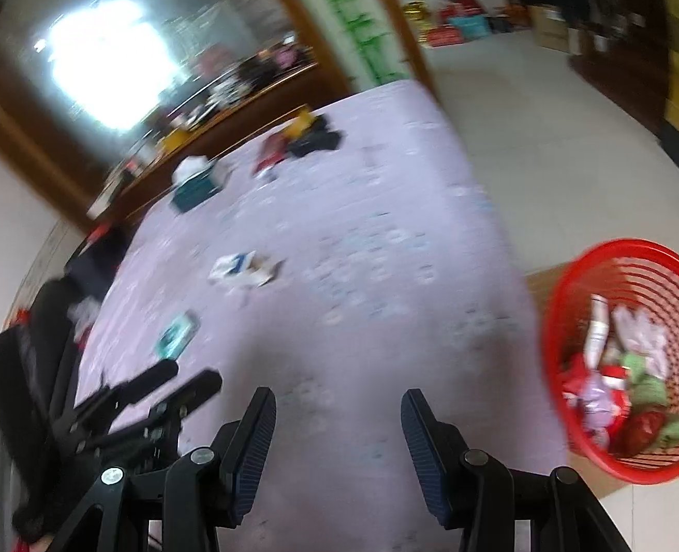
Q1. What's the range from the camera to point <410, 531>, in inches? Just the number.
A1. 6.8

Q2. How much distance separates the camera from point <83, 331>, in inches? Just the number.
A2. 42.4

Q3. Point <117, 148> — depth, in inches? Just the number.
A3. 44.3

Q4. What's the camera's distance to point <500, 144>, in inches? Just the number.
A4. 59.3

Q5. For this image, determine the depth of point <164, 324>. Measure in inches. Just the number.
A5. 19.2

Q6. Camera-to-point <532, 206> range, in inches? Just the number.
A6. 46.9

